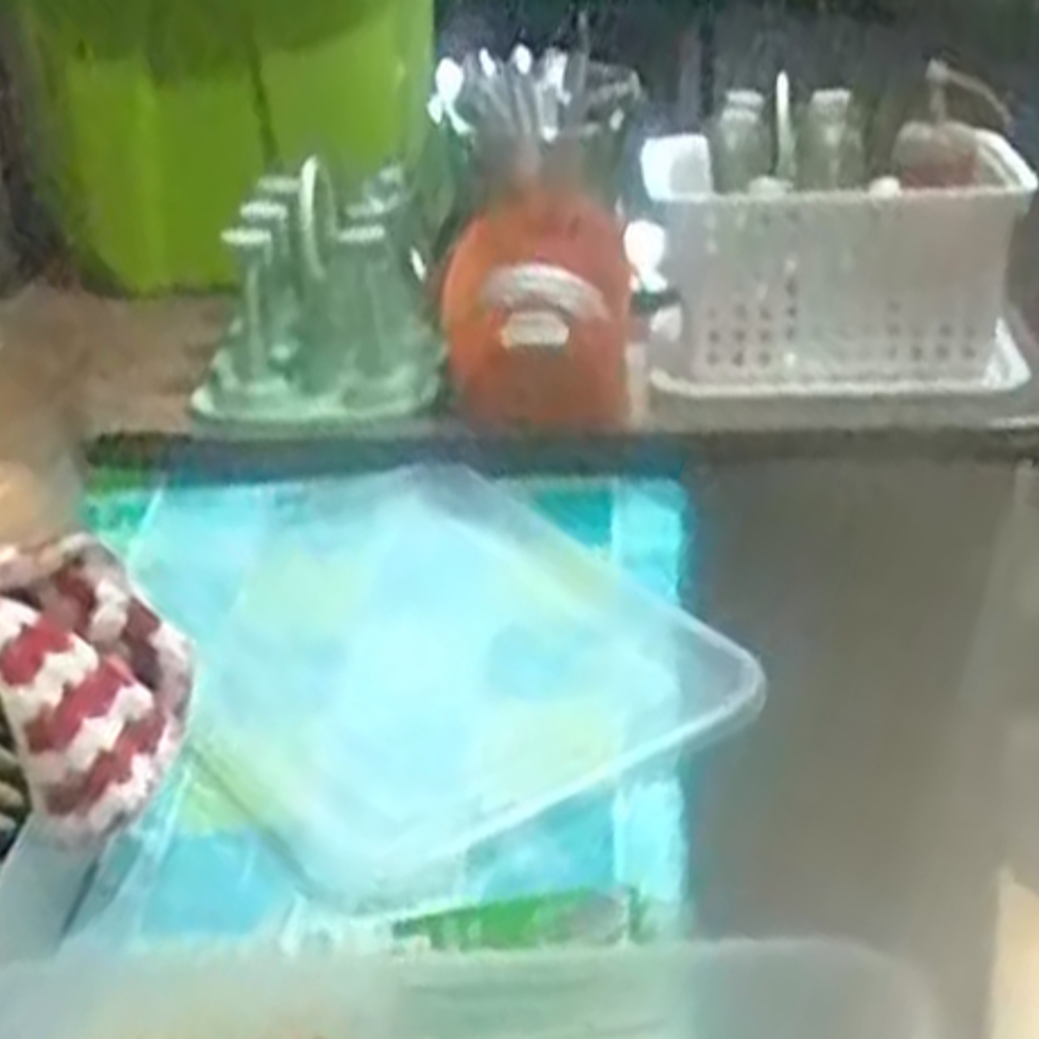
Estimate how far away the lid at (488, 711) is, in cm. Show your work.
Edge pixels: (195, 684), (767, 684)
Actual size ≈ 31.6 cm
Size in the image = 767 - 195 = 572 px
Focal length ≈ 1790 px
Distance from the camera = focal length × actual size / size in the image = 1790 × 31.6 / 572 = 98.9 cm
